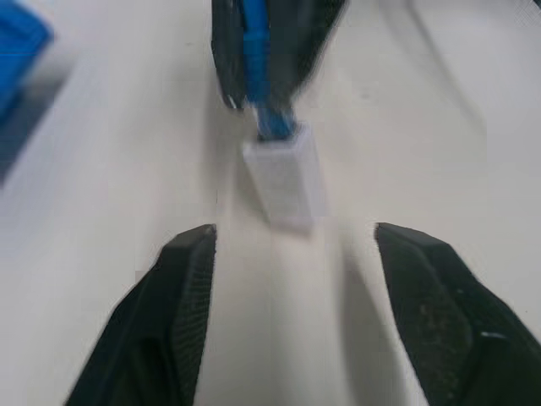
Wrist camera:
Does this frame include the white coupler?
Yes
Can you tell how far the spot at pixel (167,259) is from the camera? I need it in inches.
2.9 inches
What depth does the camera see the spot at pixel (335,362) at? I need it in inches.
3.8 inches
